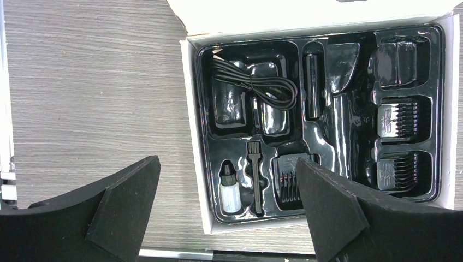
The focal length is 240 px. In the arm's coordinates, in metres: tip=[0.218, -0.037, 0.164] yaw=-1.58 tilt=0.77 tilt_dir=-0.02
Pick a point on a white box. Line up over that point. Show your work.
White box: pixel (217, 19)
Where the gripper would land: (226, 139)
Gap right in the picture ≈ -0.008 m
Gap up in the picture ≈ 0.116 m
Picture right, in the arm's axes = (cos(yaw), sin(yaw)) = (cos(-1.58), sin(-1.58)) = (-0.009, -1.000)
Picture up, in the arm's axes = (-sin(yaw), cos(yaw)) = (1.000, -0.009)
Move = gap right × picture right + gap up × picture up = -0.008 × (-0.009, -1.000) + 0.116 × (1.000, -0.009) = (0.116, 0.007) m
Target = tip + move = (0.218, -0.037) + (0.116, 0.007) = (0.334, -0.030) m
Distance to move = √(0.116² + 0.007²) = 0.116 m
Lined up before moving (within 0.02 m)? 0.116 ≥ 0.02, so no
